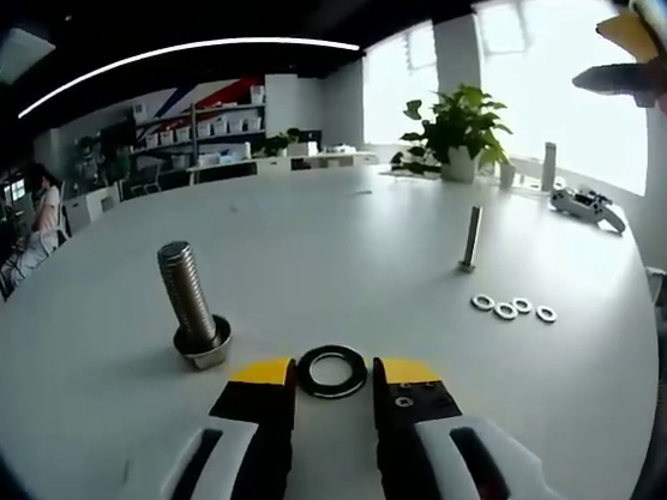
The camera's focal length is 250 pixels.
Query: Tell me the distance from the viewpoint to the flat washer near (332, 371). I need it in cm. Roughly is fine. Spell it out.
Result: Twelve centimetres.
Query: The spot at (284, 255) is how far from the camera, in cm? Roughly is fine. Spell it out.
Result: Twenty-five centimetres.
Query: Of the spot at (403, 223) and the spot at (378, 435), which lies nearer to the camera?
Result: The spot at (378, 435).
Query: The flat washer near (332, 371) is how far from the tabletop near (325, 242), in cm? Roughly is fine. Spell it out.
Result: Seventeen centimetres.
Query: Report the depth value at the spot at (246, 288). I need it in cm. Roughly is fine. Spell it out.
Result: Nineteen centimetres.
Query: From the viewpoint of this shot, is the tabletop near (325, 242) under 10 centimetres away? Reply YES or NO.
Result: NO.
